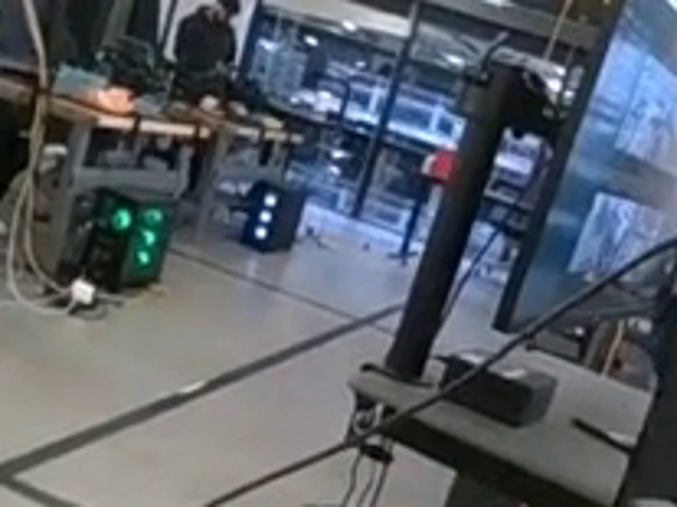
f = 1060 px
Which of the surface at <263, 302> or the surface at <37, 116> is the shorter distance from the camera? surface at <37, 116>
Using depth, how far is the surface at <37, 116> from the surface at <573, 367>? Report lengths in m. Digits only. 3.49
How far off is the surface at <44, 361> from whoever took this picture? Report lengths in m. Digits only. 3.82
